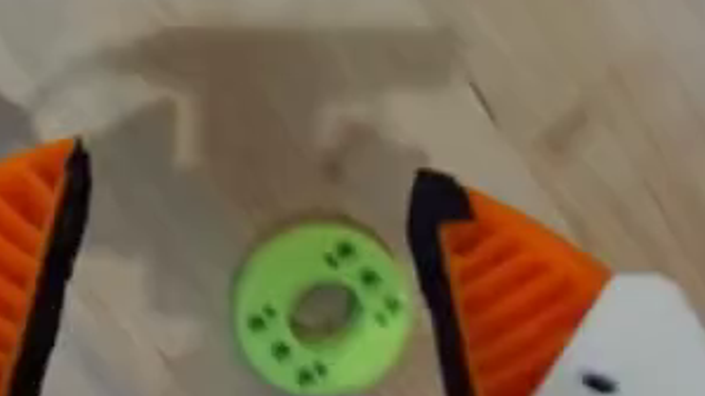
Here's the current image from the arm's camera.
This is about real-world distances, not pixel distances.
spatial distance point (57, 357) to point (682, 194) = 338 millimetres.
point (152, 166) z distance from camera = 425 millimetres.
point (152, 166) to point (314, 17) straight line = 111 millimetres.
depth reading for point (626, 69) = 467 millimetres.
